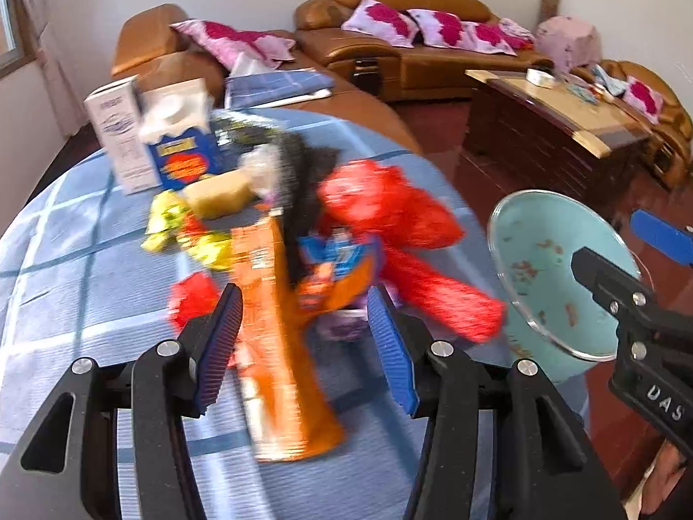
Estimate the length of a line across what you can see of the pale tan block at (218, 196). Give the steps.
True span: about 3.8 cm
Endpoints: (213, 176), (224, 215)
Span in pixels = sqrt((224 - 213)^2 + (215 - 176)^2) = 41 px
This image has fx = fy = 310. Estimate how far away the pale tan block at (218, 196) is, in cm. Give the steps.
Distance from the camera = focal length * true span / span in pixels = 310 * 3.8 / 41 = 28.7 cm
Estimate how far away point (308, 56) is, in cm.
174.4
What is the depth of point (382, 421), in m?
0.135
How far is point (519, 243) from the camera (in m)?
0.330
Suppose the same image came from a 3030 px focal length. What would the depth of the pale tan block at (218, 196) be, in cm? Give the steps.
Distance from the camera = focal length * true span / span in pixels = 3030 * 3.8 / 41 = 280.8 cm
